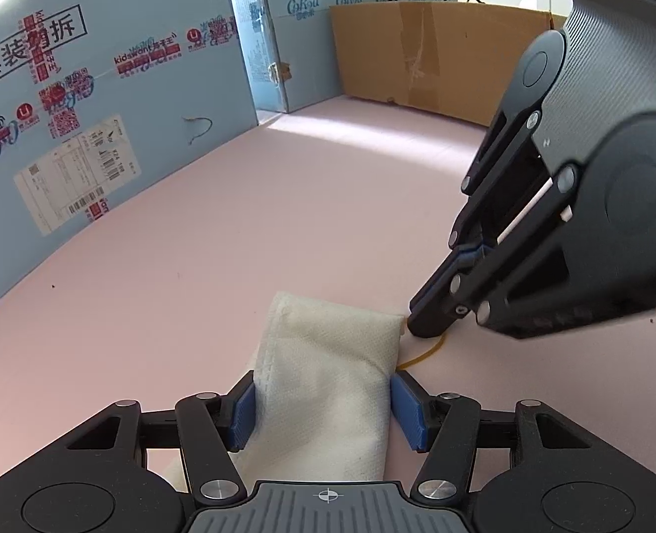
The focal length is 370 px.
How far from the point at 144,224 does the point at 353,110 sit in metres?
0.30

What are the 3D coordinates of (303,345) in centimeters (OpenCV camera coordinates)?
(-1.0, 3.2, 14.8)

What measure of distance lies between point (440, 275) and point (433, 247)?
0.08 meters

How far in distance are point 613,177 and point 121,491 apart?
12.6 cm

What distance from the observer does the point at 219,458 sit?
0.07 meters

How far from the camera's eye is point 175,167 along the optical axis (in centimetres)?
39.0

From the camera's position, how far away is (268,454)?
0.373 ft

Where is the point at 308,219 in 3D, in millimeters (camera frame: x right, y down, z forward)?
(-14, -35, 270)

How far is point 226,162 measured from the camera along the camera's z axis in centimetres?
37.9

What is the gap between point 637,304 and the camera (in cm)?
6.2

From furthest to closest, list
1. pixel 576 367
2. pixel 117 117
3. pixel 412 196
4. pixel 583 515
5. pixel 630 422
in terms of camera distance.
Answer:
1. pixel 117 117
2. pixel 412 196
3. pixel 576 367
4. pixel 630 422
5. pixel 583 515

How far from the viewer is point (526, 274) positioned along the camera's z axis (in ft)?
0.31

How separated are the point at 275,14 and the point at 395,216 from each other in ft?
1.11

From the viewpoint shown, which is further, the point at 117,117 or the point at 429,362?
the point at 117,117

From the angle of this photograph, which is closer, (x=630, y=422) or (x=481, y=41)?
(x=630, y=422)

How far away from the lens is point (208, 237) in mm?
271

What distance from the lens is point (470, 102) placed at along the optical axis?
0.35 metres

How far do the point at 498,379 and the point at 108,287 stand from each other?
0.26m

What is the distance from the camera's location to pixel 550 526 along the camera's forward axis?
0.137 feet

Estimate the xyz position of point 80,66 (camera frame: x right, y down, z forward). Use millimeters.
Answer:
(-239, -200, 263)

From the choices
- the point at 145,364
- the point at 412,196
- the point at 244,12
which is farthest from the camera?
the point at 244,12

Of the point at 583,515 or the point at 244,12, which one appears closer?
the point at 583,515

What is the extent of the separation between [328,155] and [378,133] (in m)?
0.07
